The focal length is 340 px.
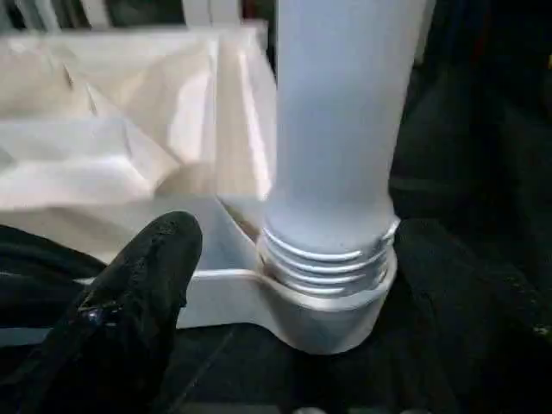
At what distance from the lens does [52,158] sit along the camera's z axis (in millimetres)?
259

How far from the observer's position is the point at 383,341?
0.153 m

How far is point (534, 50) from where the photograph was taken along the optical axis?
49.4 cm

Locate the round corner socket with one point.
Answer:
[332, 314]

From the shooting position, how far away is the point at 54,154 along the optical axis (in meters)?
0.259

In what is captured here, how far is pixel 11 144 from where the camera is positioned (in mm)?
260
